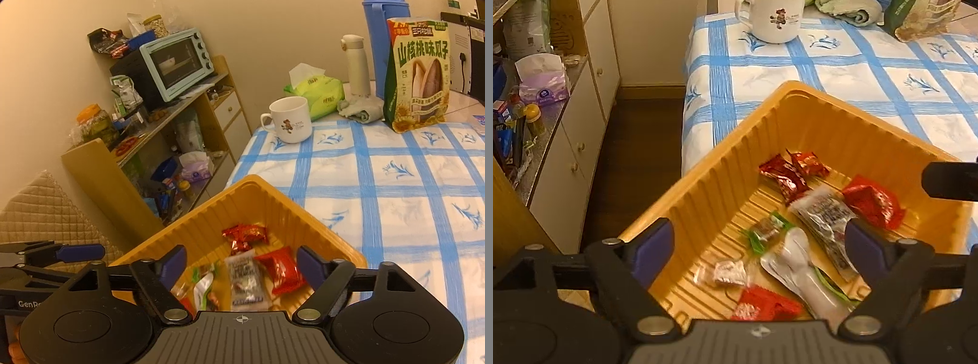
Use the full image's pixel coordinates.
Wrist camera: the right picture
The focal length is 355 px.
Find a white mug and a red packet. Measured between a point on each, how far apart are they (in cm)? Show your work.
White mug: at (774, 12), depth ≈ 48.5 cm
Red packet: at (874, 201), depth ≈ 30.4 cm
Difference across the image ≈ 25.2 cm
Depth difference = 48.5 - 30.4 = 18.1 cm
Distance = √(difference across the image² + depth difference²) = √(25.2² + 18.1²) = 31.0 cm
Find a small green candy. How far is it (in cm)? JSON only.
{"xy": [764, 231], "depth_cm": 28.8}
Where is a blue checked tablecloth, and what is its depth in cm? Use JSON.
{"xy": [935, 84], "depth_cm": 50.5}
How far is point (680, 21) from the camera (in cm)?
131.0
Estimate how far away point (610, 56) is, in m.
1.285
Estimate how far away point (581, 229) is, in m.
0.933
